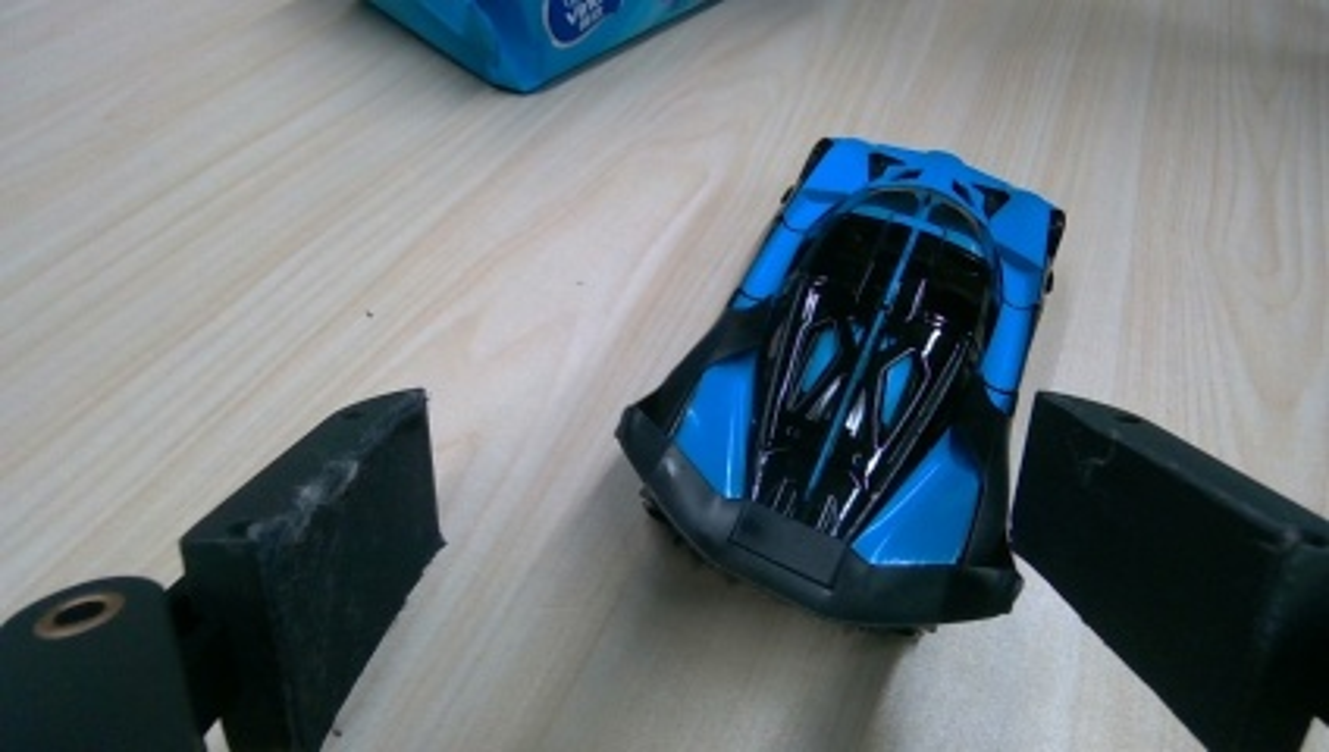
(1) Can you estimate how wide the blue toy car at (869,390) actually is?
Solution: 6.6 cm
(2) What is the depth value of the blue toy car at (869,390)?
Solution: 12.8 cm
